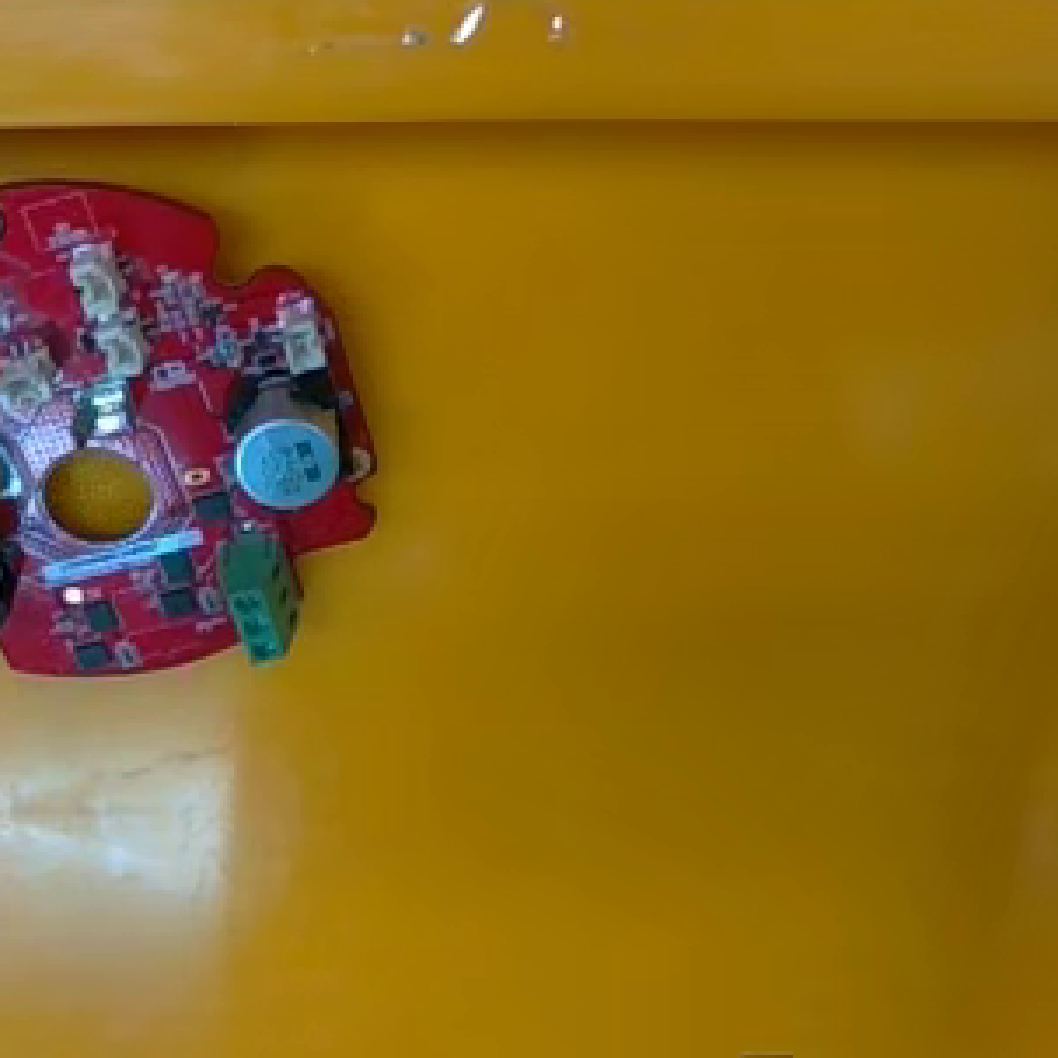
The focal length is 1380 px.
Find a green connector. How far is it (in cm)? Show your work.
Pixel: (260, 581)
Edges: (241, 533), (281, 655)
Size in pixels = √((281 − 241)² + (655 − 533)²) = 128 px
True size ≈ 2.1 cm
Distance = focal length × true size ÷ size in pixels = 1380 × 2.1 ÷ 128 = 22.6 cm
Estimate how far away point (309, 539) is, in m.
0.231
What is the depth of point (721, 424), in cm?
23.0
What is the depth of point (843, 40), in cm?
14.4
